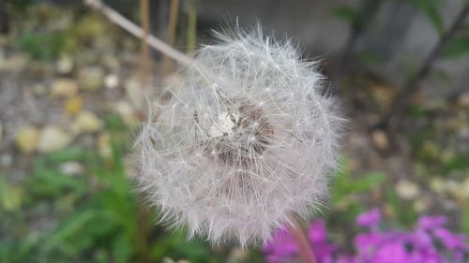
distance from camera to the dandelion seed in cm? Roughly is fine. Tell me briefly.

It's about 18 cm away.

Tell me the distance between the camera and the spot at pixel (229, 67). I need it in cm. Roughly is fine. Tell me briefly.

Maybe 19 cm.

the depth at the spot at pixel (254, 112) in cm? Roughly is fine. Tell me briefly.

It's about 18 cm away.

